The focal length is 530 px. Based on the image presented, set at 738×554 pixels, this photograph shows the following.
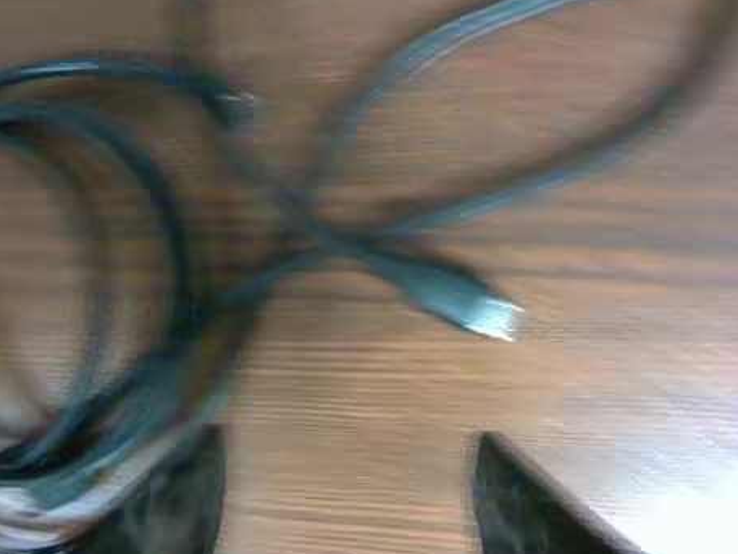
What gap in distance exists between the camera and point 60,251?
0.612ft

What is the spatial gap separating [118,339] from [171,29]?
112 millimetres

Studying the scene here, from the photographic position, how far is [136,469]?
17.7cm

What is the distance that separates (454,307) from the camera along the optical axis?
0.158 m

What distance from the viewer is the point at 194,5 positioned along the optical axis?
0.597ft

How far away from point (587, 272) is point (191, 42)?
0.501 feet

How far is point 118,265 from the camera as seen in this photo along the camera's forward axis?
0.597 feet

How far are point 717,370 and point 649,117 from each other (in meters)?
0.075

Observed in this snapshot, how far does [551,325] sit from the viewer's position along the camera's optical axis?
156mm

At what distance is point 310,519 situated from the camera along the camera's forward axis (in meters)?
0.166

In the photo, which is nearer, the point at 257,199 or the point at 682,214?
the point at 682,214

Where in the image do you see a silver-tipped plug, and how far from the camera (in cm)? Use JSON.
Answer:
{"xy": [477, 310], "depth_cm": 15.8}

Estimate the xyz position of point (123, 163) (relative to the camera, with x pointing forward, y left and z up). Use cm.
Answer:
(18.3, 8.8, 4.0)

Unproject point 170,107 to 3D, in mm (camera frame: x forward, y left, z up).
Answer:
(181, 70, 60)

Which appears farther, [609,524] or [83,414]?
[83,414]

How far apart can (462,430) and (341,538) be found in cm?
5.2

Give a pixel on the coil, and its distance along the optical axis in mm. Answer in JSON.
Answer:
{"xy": [18, 273], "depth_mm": 189}

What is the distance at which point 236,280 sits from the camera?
0.570 ft
